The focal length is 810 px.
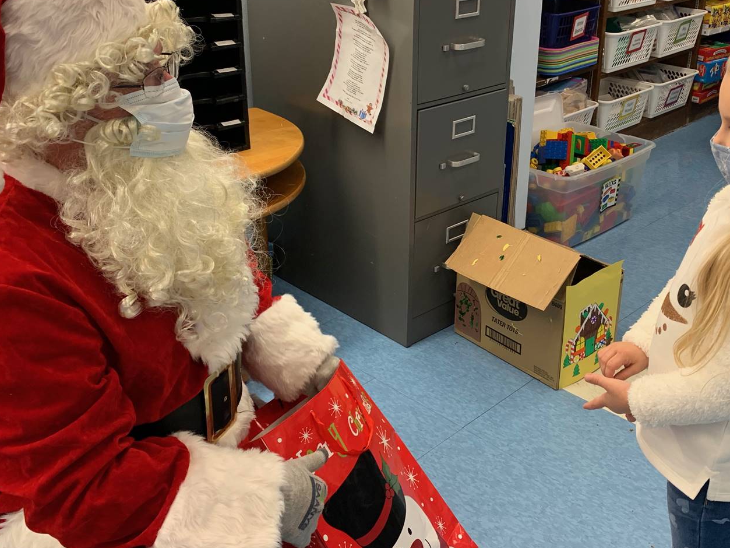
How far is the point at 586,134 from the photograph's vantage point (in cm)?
322

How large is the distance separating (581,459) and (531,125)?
126cm

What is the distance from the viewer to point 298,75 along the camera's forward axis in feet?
8.18

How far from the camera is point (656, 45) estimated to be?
385cm

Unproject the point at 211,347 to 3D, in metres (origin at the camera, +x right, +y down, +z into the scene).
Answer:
(-0.24, 0.11, 1.29)

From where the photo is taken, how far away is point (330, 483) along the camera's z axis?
1385 mm

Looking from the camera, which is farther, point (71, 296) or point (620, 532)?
point (620, 532)

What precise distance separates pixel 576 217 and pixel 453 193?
0.81 meters

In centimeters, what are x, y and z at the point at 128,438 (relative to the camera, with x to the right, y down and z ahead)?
(-33, 23, 118)

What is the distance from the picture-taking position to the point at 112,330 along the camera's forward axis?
1.16 m

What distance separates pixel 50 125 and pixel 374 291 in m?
1.55

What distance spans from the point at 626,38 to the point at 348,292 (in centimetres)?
194

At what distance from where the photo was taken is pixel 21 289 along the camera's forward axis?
1.06m

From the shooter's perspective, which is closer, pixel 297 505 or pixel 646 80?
pixel 297 505

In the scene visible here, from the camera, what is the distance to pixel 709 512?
3.79 ft

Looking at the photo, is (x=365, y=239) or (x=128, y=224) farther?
(x=365, y=239)

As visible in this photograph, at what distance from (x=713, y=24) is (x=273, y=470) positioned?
12.7 feet

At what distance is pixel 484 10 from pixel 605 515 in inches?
54.8

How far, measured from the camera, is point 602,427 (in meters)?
2.12

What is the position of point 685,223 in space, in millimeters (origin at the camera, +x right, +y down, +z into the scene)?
(1333, -209, 3249)

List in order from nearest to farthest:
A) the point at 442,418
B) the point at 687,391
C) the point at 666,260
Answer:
the point at 687,391 → the point at 442,418 → the point at 666,260

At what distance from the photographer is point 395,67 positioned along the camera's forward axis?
2186mm

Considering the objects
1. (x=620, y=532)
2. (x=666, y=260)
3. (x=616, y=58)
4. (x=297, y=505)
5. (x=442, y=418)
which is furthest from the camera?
(x=616, y=58)
